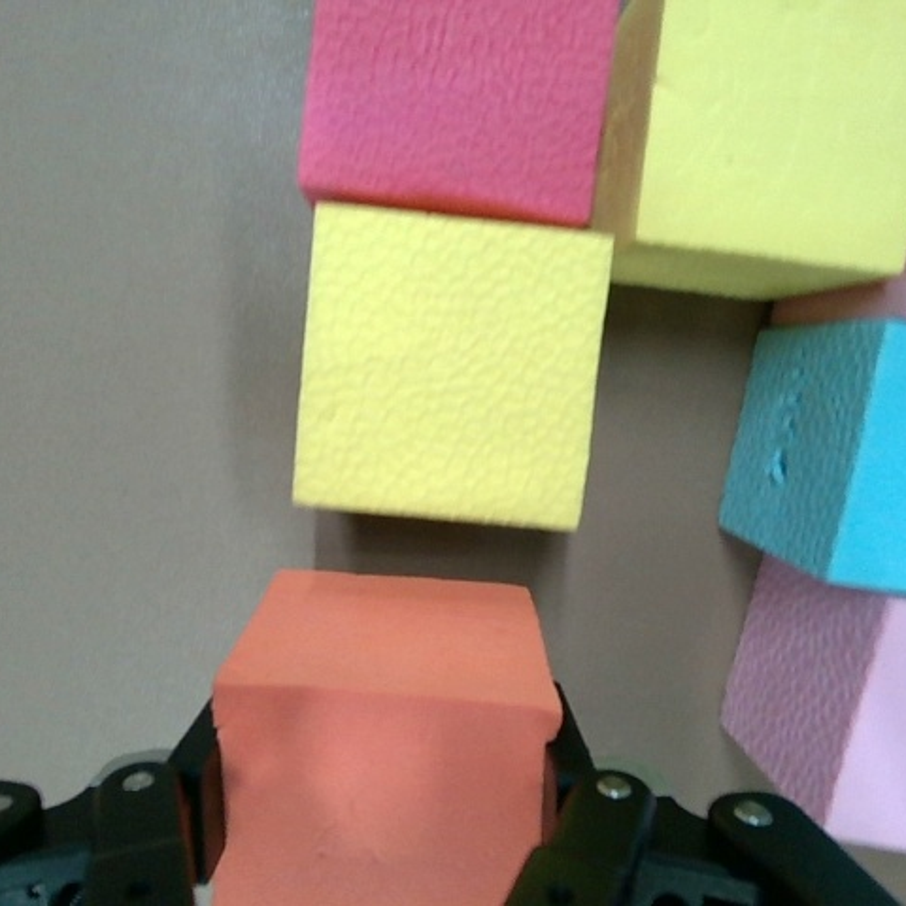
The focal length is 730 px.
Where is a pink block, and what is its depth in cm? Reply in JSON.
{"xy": [446, 104], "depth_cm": 14.2}
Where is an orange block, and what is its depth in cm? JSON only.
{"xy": [387, 716], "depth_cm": 12.2}
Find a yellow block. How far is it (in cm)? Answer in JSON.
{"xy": [452, 357], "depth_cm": 14.5}
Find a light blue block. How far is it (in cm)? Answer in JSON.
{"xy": [882, 461], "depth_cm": 15.8}
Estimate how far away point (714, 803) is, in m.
0.110
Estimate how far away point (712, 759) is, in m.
0.229
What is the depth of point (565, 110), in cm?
14.3
